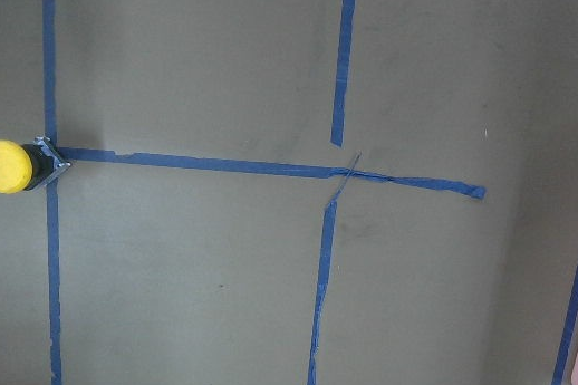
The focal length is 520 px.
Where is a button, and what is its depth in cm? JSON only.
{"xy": [10, 165], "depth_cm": 37.1}
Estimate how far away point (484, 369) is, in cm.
49.5
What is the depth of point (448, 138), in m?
0.443
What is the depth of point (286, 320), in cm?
48.0
